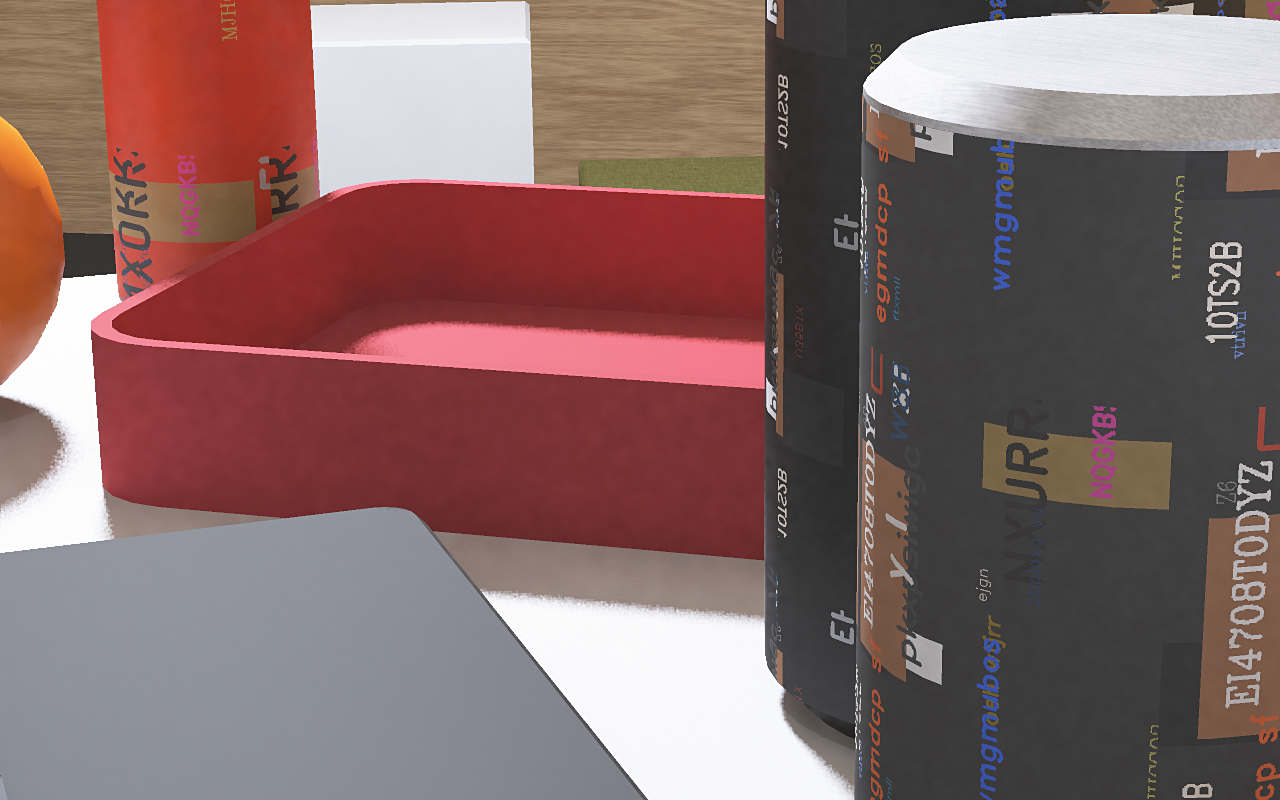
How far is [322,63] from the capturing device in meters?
2.148

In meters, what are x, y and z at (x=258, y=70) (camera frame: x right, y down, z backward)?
(-0.094, -0.081, -0.640)

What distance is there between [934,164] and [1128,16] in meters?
0.055

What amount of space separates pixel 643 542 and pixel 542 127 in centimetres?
300.2

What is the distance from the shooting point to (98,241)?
3.577 m

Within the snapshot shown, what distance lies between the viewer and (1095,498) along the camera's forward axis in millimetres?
279

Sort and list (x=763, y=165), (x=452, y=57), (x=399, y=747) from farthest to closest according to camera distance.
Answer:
(x=763, y=165) > (x=452, y=57) > (x=399, y=747)

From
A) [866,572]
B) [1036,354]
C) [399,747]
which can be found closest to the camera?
[1036,354]

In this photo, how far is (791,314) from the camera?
39.6cm

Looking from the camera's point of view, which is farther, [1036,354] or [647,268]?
[647,268]

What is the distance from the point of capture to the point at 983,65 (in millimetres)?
288

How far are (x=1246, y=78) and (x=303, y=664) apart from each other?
19.4cm

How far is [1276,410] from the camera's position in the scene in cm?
27.5

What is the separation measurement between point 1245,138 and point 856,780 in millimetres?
99

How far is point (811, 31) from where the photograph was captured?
37.9 centimetres

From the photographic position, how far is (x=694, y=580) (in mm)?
480

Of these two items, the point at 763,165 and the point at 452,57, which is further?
the point at 763,165

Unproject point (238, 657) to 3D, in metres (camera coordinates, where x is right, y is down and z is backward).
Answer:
(-0.064, 0.041, -0.415)

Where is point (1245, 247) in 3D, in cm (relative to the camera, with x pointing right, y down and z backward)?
(6.3, -1.6, -26.9)

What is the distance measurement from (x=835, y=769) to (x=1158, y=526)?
0.433ft

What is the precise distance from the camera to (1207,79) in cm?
27.8

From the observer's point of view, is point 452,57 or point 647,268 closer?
point 647,268

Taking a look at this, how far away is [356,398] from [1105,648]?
0.246 m
